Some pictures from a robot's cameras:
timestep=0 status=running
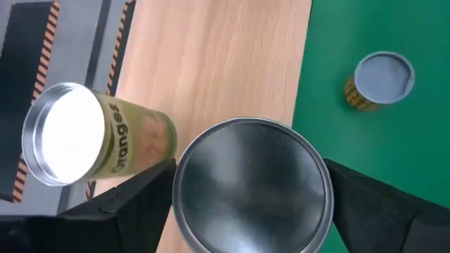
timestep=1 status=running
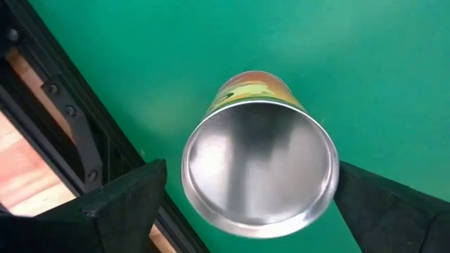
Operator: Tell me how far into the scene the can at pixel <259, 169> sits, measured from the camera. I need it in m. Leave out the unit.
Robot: 0.097
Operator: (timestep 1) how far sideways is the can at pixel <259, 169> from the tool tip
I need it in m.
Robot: right: 0.004
